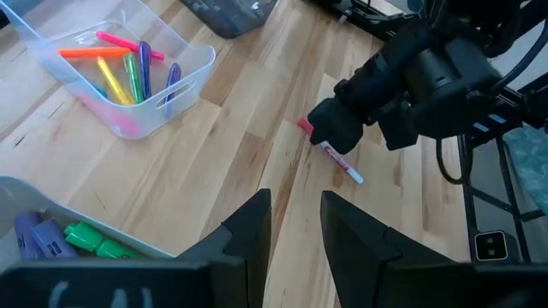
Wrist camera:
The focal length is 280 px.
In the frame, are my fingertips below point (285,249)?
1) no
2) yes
1
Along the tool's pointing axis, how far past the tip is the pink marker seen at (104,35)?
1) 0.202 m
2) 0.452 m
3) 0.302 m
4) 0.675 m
3
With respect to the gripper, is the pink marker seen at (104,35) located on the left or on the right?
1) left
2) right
1
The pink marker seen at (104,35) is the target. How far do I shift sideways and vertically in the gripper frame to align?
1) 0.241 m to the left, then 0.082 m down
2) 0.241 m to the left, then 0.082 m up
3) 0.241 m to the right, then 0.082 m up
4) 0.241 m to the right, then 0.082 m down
2
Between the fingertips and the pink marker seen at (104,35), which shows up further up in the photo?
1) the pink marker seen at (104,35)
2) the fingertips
1
